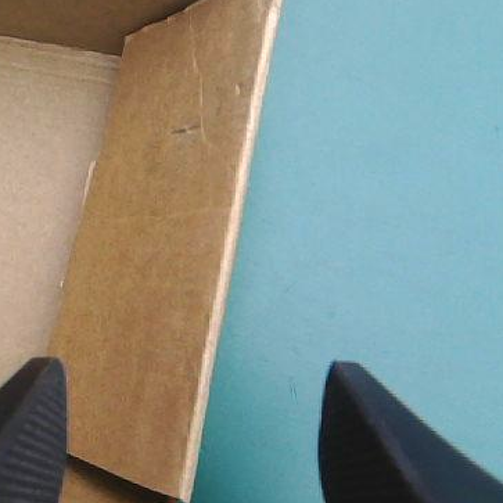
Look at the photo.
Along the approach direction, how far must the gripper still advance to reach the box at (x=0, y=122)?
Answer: Something like 23.0 centimeters.
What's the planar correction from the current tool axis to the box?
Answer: The offset is 9.3 centimeters to the left and 0.3 centimeters up.
